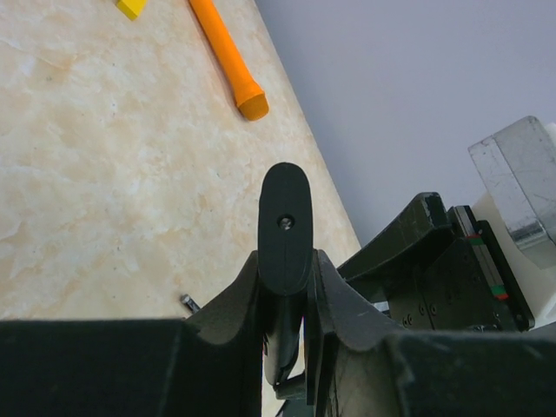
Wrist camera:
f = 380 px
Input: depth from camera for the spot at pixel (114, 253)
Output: About 355 mm.
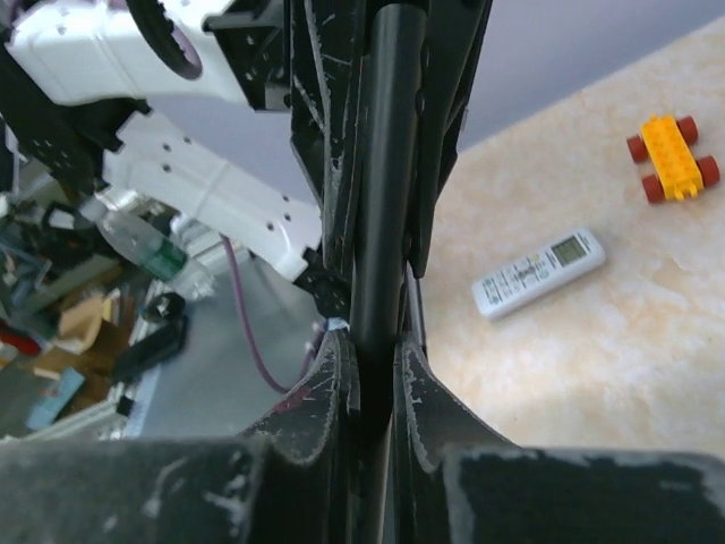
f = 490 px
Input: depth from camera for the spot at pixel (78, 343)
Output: About 2275 mm.
